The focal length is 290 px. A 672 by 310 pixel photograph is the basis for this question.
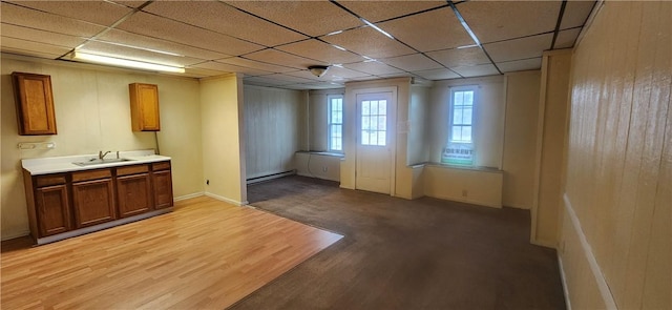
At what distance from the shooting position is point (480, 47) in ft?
9.74

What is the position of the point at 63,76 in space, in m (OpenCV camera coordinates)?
(-3.61, -1.04, 3.84)

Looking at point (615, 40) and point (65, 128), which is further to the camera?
point (65, 128)

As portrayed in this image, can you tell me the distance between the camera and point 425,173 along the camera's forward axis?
5.54m

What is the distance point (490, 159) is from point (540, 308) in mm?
3276

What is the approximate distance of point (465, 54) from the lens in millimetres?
3242

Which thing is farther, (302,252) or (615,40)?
(302,252)

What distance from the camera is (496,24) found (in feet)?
7.33

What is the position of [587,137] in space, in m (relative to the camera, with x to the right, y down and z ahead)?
(1.65, -0.12, 1.90)

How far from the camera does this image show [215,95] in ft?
16.8

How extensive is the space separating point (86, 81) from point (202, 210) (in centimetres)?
242

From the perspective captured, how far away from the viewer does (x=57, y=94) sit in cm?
380

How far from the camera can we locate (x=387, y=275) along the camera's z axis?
2697mm

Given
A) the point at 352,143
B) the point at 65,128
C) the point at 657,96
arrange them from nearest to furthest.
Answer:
the point at 657,96 → the point at 65,128 → the point at 352,143

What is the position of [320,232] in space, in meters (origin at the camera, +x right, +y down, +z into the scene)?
(-0.20, 1.01, 3.75)

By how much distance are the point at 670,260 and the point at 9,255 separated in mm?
5052

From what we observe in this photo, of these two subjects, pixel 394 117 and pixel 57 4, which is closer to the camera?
pixel 57 4

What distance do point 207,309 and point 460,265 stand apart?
2.33 meters

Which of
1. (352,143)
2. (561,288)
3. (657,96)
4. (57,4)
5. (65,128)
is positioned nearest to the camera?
(657,96)

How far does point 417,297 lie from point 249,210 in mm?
3104

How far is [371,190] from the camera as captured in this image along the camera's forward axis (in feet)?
19.4

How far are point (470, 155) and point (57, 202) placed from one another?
6.10 m

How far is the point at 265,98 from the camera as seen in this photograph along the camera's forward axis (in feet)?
22.3
